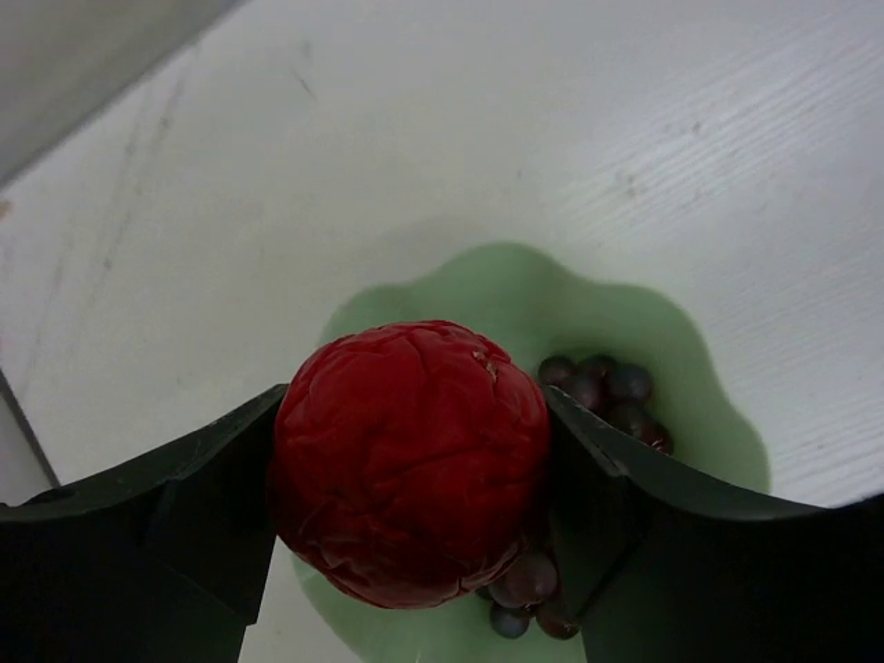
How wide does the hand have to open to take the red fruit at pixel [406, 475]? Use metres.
0.056 m
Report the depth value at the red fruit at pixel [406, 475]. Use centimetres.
9.8 cm
